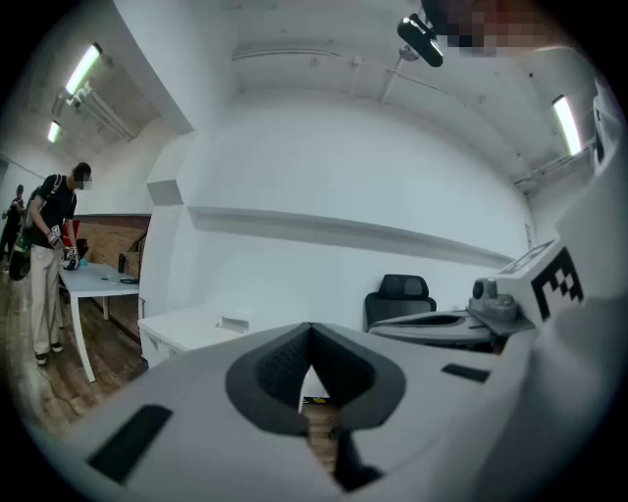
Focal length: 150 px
Looking through the camera, the spot at (284, 316) is about 992 millimeters away.
Looking through the camera, the spot at (431, 158) is about 1068 millimeters away.
Looking through the camera, the spot at (368, 199) is about 966 millimeters away.
Looking through the camera, the spot at (222, 178) is about 954 millimeters away.
Looking through the camera, the spot at (264, 170) is about 972 millimeters away.
Looking through the camera, the spot at (271, 258) is about 1046 millimeters away.
